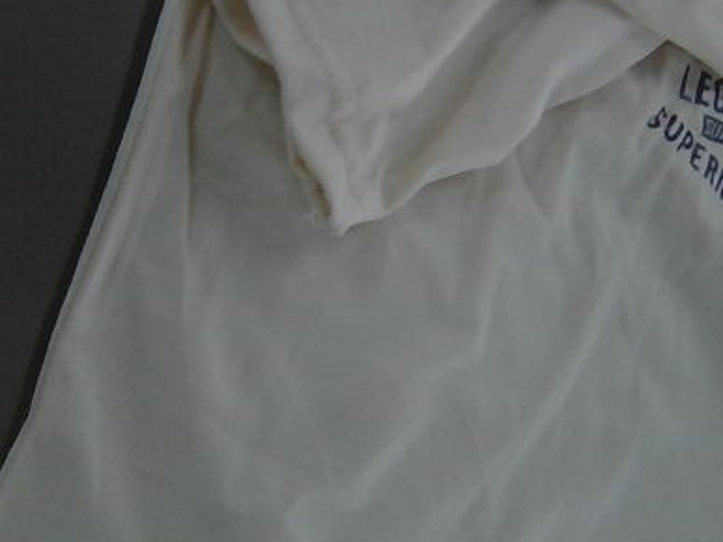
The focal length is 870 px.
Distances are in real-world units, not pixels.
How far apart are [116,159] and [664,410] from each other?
7.62 inches

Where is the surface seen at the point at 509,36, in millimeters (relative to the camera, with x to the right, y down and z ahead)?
(45, -71, 261)

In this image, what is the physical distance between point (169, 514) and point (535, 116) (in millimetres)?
157

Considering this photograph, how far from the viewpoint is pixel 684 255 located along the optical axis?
290mm

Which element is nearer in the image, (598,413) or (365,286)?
(365,286)

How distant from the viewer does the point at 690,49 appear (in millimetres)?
280

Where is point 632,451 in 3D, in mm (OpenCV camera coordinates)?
(91, 61, 288)

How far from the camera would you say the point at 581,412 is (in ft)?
0.92

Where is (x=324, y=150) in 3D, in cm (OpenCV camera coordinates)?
(-1.0, -3.3, 23.6)

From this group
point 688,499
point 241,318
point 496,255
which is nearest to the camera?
point 241,318

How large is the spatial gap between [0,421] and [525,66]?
0.18 m

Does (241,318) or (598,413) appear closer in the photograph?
(241,318)

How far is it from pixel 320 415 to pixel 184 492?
0.04 meters

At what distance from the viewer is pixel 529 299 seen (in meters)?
0.27

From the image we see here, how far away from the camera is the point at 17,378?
227mm

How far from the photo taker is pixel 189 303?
0.780 feet

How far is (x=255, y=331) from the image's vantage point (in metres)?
0.24

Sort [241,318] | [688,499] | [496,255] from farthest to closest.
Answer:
[688,499] > [496,255] > [241,318]

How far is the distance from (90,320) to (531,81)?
5.72 inches

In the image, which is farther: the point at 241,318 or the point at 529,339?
the point at 529,339

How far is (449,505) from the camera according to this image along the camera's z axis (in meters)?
0.27

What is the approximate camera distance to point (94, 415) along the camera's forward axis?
0.23 meters

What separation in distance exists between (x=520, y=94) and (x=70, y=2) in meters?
0.13
